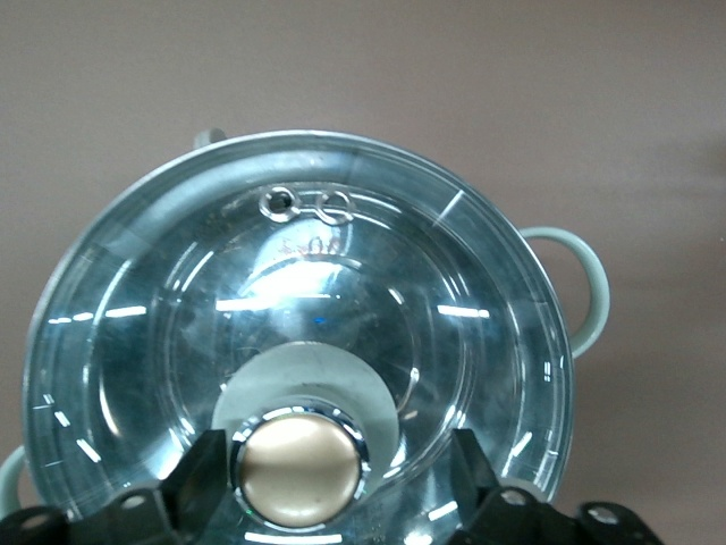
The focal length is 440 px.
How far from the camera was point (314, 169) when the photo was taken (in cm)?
19.3

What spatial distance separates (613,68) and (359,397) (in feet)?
1.06

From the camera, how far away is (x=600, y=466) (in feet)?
1.15

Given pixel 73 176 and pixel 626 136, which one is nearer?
pixel 73 176

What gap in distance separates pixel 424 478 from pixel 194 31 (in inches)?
12.83

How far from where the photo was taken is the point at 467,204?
200 millimetres

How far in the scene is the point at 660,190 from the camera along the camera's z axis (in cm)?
33.8

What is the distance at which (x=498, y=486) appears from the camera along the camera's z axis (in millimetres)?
115

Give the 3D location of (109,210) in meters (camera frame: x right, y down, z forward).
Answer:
(-0.107, -0.028, 0.182)

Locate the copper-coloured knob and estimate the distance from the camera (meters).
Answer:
(297,468), 0.142 meters

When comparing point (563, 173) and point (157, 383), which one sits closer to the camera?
point (157, 383)

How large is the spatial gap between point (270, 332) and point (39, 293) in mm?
213

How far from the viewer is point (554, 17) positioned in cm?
32.3

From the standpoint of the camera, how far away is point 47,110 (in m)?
0.30

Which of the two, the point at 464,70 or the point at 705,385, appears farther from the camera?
the point at 705,385

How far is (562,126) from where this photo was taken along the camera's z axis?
12.97 inches

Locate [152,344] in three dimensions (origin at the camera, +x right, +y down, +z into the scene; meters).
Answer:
(-0.102, 0.032, 0.209)

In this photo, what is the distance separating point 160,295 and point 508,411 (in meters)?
0.18
